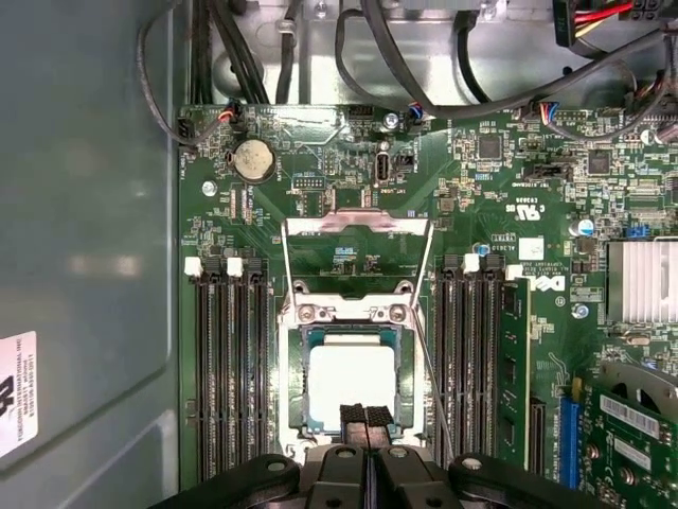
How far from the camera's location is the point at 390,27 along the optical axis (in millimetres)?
232

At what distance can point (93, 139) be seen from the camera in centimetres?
14.7

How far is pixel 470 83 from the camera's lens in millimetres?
221

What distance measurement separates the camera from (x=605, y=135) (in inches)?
8.19

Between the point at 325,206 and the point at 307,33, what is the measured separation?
0.10 m

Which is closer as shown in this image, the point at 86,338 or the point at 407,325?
the point at 86,338

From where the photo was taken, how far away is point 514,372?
19.8 cm

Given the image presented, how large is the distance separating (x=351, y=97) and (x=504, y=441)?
0.650 ft

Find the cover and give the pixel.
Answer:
(357, 225)

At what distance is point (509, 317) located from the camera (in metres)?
0.20

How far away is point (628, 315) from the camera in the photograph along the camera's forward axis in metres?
0.21

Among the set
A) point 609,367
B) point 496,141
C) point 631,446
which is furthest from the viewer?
point 496,141

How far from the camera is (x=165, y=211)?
21.1 centimetres

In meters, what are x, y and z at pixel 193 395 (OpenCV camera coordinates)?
(-0.077, 0.071, 0.219)

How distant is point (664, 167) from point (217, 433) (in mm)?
274

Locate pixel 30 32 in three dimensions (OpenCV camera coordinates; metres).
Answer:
(-0.087, -0.064, 0.117)

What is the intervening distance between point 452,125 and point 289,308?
0.13 m

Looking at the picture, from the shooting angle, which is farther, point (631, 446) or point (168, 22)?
point (168, 22)
